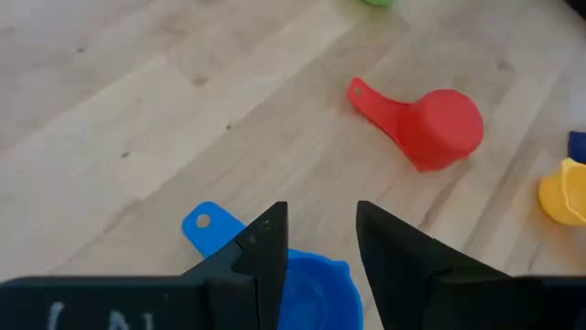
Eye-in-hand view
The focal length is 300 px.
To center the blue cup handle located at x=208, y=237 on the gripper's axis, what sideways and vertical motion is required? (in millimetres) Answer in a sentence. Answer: The sideways and vertical offset from the gripper's axis to the blue cup handle located at x=208, y=237 is 69 mm left and 56 mm down.
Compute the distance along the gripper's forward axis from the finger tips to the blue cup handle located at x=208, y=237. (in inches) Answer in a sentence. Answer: Projected onto the approach axis, the distance from the fingertips to the blue cup handle located at x=208, y=237 comes to 2.9 in.
